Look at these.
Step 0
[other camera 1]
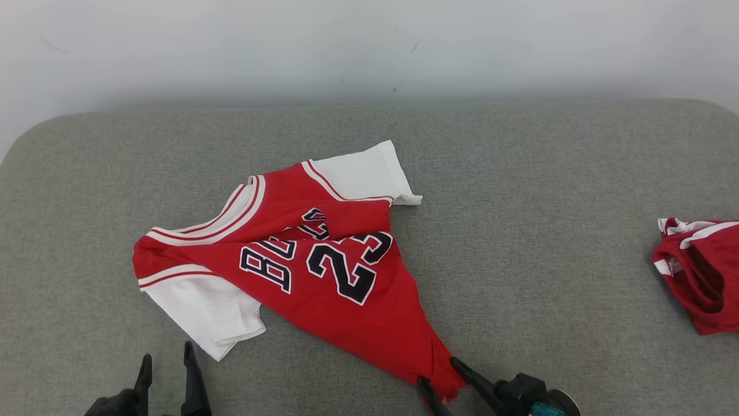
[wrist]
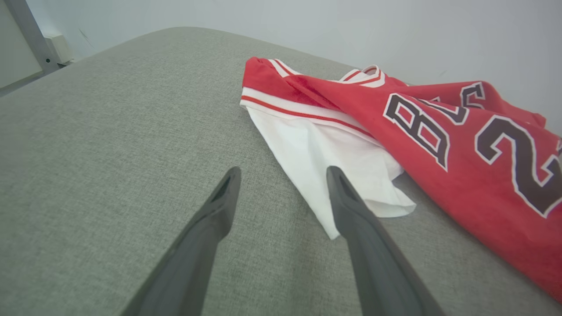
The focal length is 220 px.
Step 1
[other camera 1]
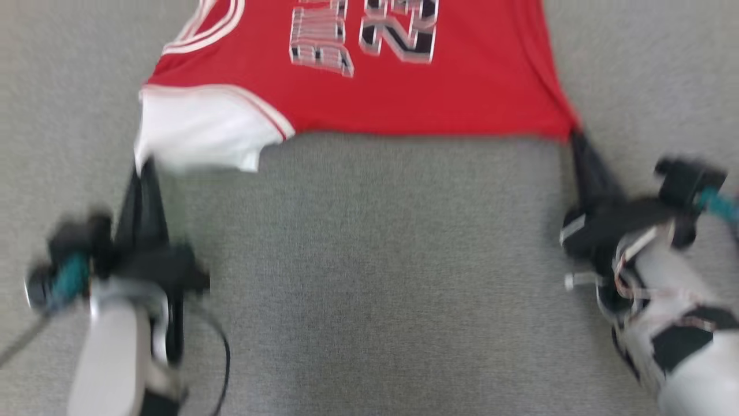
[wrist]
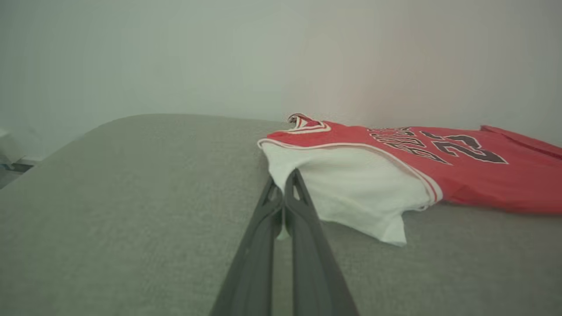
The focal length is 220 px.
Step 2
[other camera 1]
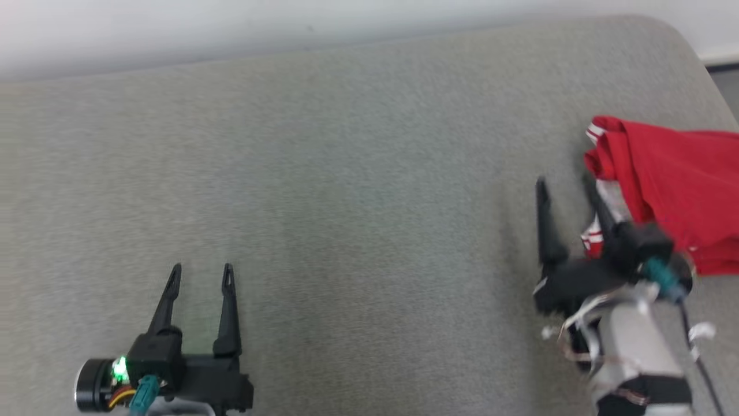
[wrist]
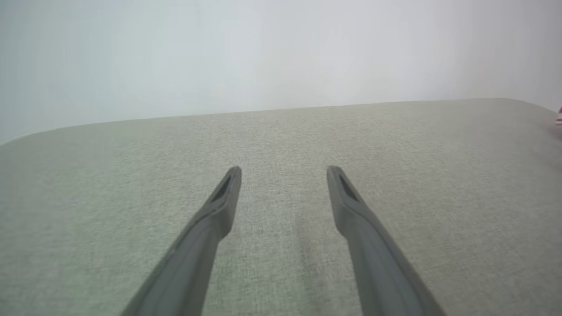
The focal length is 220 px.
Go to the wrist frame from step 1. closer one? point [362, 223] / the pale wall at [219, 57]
point [362, 223]
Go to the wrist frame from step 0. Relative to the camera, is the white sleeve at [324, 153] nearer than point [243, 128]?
yes
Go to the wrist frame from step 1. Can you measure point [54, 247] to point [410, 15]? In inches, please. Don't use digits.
twenty-two inches
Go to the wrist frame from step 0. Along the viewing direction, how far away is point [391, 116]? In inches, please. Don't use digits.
seven inches
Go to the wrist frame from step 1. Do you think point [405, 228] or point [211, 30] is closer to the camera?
point [405, 228]
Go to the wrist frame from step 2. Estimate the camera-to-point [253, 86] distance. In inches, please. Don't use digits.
twenty inches
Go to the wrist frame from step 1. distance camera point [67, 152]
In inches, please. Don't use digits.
nine inches
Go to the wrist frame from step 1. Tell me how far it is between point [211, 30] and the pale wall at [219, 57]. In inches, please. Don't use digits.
two inches
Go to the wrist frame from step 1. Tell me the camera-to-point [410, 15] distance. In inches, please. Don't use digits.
fifteen inches
